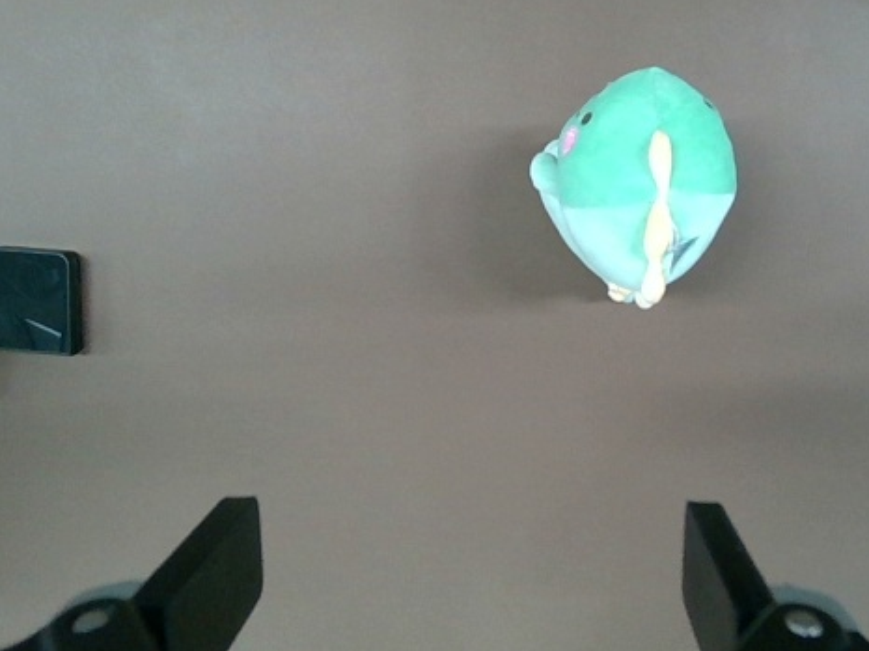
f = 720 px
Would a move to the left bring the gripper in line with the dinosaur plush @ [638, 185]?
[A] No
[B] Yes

[A]

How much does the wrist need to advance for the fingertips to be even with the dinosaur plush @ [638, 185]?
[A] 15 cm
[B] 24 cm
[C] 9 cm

[B]

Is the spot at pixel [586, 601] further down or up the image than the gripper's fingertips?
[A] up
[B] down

[B]

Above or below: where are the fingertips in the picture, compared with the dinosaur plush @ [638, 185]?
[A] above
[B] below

[B]

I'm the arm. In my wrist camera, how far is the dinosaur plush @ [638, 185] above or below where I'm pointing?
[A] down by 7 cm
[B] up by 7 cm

[B]

